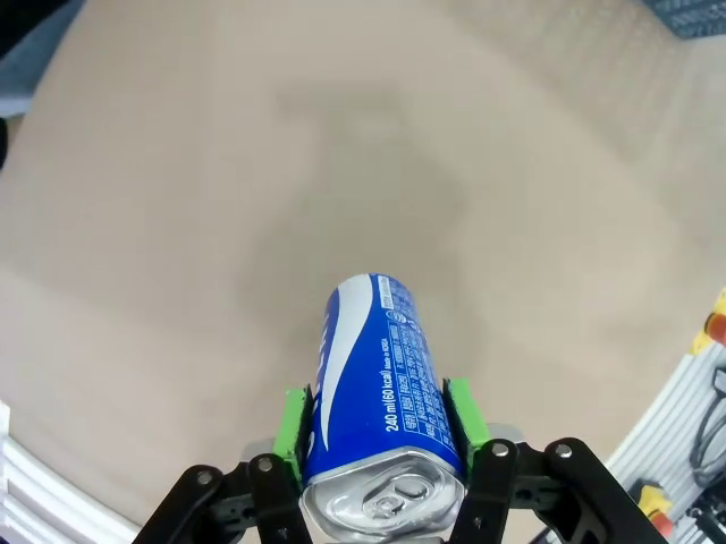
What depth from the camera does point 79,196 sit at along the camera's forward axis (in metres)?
0.235

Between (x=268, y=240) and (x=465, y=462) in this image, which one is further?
(x=268, y=240)

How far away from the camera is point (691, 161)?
0.842 feet

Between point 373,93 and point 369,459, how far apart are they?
214 mm

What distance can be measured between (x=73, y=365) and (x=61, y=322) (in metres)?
0.037

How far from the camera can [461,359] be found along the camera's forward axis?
286 millimetres

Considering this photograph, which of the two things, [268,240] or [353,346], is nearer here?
[353,346]

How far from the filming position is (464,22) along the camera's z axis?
22.4 cm

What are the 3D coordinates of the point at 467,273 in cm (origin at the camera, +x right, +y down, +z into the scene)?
(6.5, -1.3, 26.9)

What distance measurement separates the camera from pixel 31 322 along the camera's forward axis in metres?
0.254

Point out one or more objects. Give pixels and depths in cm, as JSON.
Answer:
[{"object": "blue can", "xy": [378, 380], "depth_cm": 12.8}]

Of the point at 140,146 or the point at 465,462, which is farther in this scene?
the point at 140,146

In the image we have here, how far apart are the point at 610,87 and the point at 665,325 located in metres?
0.205

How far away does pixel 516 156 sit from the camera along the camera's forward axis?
0.822ft

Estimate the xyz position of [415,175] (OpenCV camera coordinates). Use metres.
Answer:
(0.028, -0.074, 0.250)

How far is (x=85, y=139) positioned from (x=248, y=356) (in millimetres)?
197

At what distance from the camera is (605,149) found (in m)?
0.251

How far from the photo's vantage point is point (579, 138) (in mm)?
249
